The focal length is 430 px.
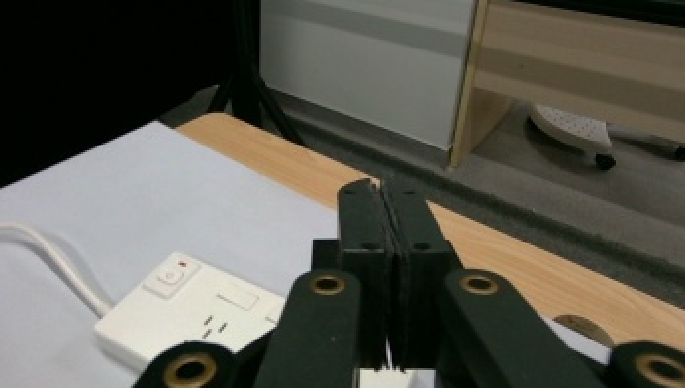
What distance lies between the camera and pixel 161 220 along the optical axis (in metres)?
0.427

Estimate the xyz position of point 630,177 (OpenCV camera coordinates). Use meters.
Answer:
(1.058, -0.062, 1.583)

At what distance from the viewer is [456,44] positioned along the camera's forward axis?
1360 mm

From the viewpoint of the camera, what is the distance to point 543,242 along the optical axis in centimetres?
131.8

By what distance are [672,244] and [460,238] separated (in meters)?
1.244

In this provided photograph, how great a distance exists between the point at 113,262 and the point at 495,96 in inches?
62.24

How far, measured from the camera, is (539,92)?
1.308 meters

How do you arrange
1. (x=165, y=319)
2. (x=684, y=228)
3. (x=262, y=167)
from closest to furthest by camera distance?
(x=165, y=319)
(x=262, y=167)
(x=684, y=228)

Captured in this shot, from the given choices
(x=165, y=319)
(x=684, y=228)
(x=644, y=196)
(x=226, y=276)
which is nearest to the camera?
(x=165, y=319)

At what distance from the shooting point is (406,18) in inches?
55.73

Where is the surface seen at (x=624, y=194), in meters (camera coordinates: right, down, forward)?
(0.985, 0.003, 1.505)

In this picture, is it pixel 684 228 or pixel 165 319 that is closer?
pixel 165 319

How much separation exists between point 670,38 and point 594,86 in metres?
0.197

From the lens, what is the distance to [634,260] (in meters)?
1.263

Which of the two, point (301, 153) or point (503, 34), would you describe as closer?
point (301, 153)

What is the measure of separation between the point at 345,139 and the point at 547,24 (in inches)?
33.30

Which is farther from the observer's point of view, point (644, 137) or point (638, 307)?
point (644, 137)

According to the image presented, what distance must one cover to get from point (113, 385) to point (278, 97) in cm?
175.2

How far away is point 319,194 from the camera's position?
0.497 m

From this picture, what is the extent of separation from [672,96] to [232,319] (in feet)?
4.247

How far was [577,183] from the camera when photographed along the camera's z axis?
5.092ft

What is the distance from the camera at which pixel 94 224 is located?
0.423 metres

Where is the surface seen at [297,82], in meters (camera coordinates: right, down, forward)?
(-0.191, -0.478, 1.830)
